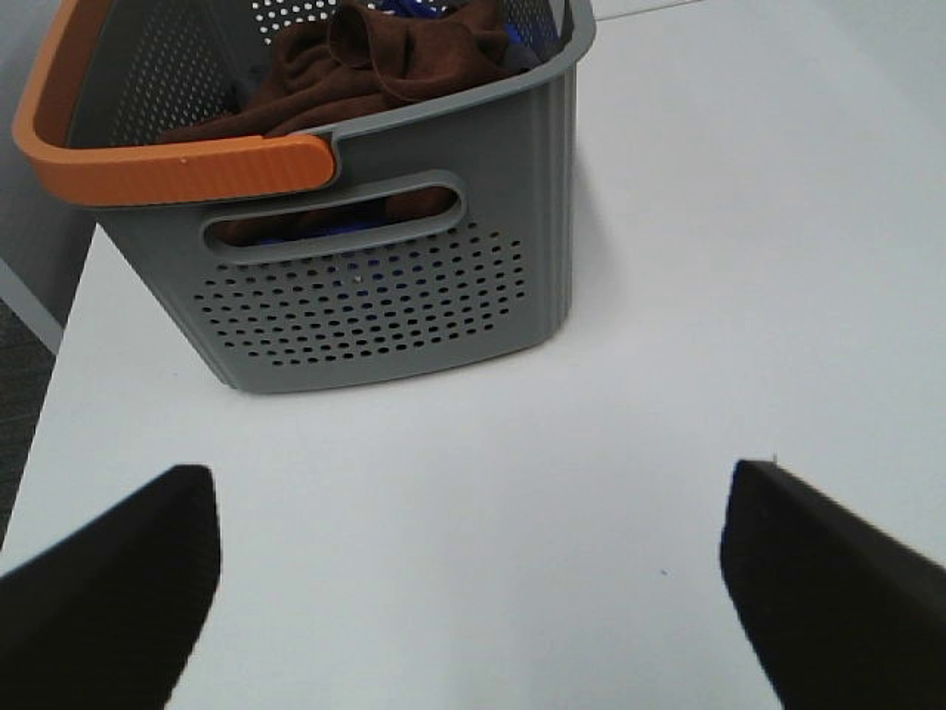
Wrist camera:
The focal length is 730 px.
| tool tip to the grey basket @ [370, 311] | 27 centimetres |
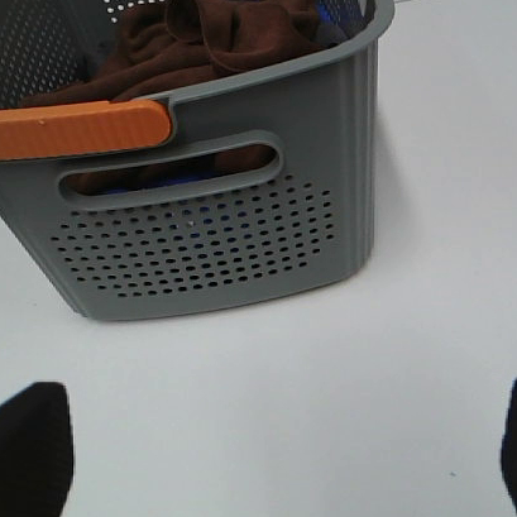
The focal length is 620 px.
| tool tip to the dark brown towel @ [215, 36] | 37 centimetres |
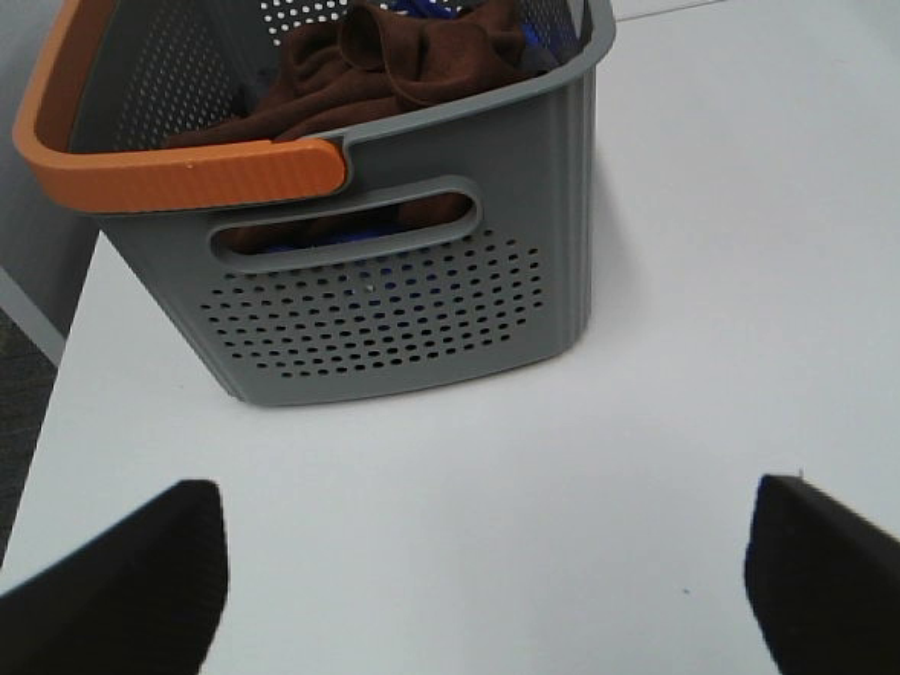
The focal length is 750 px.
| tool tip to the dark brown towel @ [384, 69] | 40 centimetres |
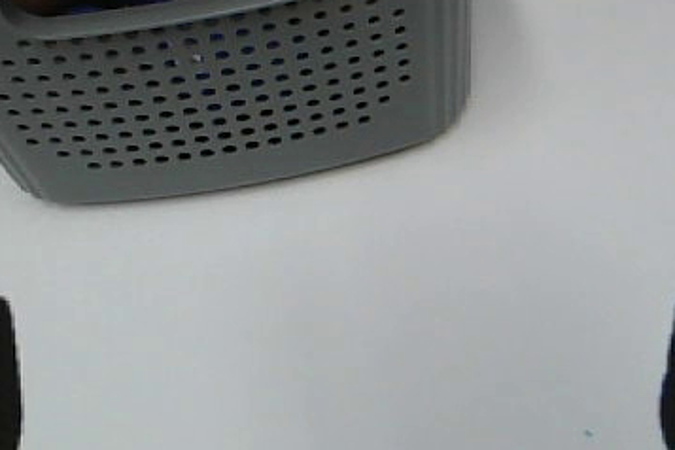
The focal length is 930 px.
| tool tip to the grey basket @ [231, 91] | 27 centimetres |
